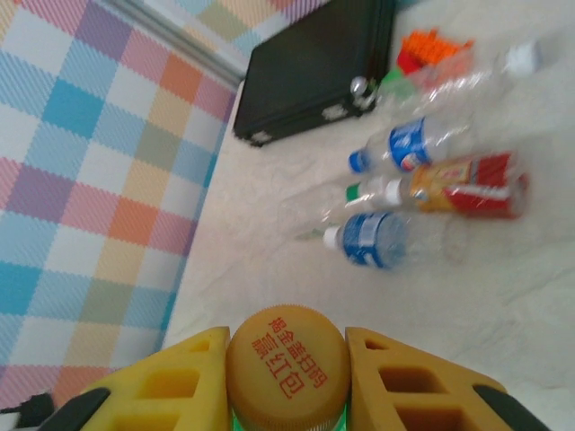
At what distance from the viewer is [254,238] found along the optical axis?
0.625 m

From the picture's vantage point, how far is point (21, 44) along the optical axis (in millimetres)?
614

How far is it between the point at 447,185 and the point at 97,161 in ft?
2.128

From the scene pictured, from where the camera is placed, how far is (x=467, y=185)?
0.320 metres

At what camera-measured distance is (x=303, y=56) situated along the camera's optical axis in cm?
56.7

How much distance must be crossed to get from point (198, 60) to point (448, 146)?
0.669m

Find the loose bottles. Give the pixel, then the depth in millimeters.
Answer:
(377, 237), 369 millimeters

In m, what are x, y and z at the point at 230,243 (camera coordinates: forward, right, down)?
(0.674, -0.101, 0.052)

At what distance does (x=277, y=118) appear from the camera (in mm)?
573

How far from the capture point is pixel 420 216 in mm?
349

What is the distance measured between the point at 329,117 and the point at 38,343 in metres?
0.658

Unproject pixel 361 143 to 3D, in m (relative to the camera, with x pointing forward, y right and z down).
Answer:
(0.509, 0.113, -0.106)

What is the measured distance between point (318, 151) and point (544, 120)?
303 mm

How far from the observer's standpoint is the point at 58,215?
65.9 cm

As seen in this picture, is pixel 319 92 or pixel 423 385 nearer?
pixel 423 385

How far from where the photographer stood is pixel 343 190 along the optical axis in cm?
44.1

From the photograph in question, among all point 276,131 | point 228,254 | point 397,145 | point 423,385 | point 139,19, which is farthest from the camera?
point 139,19

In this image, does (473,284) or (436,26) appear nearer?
(473,284)
